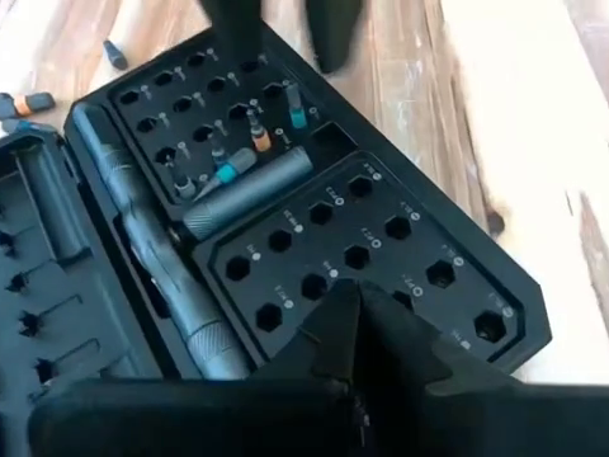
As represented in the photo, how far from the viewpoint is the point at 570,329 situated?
13.7 centimetres

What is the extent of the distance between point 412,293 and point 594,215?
0.296 feet

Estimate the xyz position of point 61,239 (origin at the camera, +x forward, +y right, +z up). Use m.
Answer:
(0.145, -0.086, -0.004)

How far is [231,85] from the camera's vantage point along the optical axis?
164 millimetres

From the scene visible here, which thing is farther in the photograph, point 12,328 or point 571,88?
point 571,88

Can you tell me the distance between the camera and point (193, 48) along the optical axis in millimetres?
176

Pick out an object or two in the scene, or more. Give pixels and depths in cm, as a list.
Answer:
- black plastic tool case (316, 241): 13.0 cm

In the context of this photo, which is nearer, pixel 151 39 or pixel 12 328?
pixel 12 328

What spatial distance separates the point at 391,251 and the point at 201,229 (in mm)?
62

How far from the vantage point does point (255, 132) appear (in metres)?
0.148

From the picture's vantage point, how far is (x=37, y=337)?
0.131m

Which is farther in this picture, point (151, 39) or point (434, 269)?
point (151, 39)

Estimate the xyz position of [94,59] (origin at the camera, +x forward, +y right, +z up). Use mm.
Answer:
(214, -109, 88)

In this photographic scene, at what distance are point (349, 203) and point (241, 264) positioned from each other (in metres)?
0.040

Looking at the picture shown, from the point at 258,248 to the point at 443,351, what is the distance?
0.076m

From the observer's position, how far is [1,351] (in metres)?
0.130

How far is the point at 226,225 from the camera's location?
13.6cm

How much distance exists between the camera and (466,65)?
20.2cm
